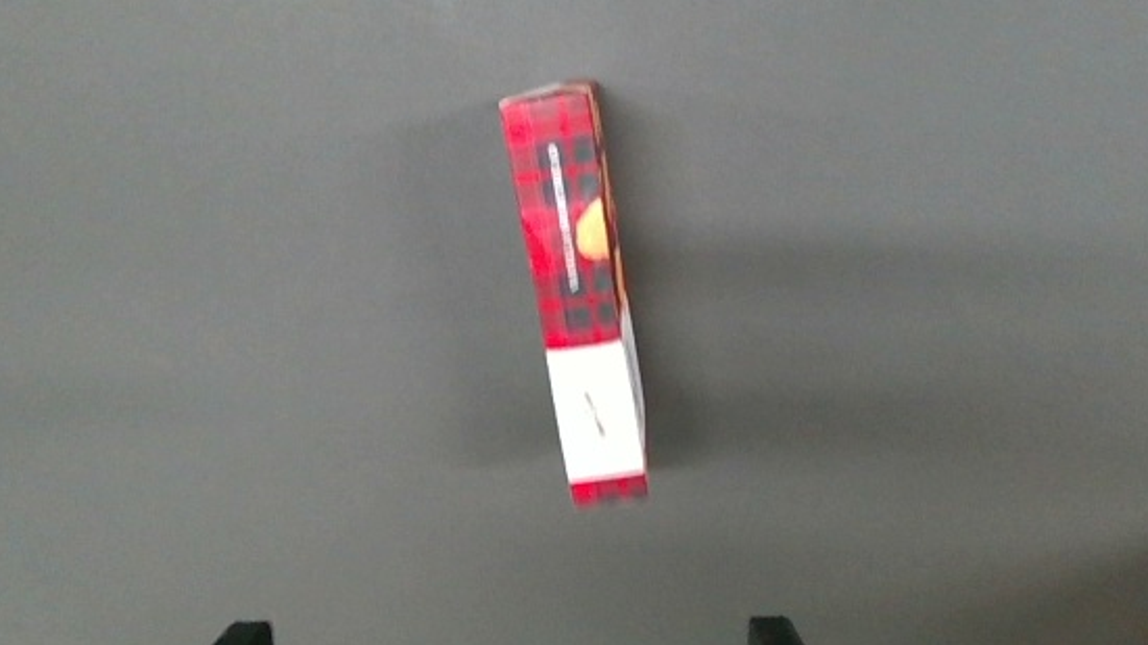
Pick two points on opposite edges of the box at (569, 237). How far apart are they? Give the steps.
Physical size ≈ 21.3 cm
Endpoints: (546, 87), (611, 500)
Size in pixels = sqrt((611 - 546)^2 + (500 - 87)^2) = 418 px
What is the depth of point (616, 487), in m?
0.436
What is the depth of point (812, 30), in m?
0.439
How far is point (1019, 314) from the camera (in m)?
0.488
